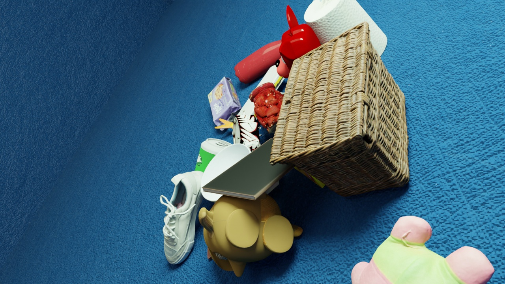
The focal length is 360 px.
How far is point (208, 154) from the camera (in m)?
0.862
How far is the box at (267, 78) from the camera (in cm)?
99.8
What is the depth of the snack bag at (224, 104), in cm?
116.7
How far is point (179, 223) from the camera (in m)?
0.808
